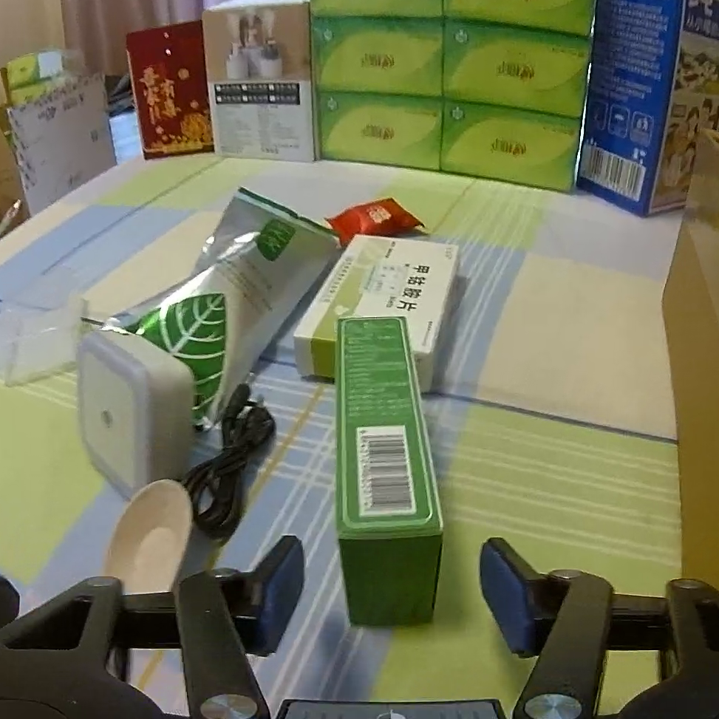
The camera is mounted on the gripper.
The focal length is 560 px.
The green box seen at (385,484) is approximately 3.0 cm in width.
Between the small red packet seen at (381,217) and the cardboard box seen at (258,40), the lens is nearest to the small red packet.
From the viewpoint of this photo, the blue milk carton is 33.5 cm away.
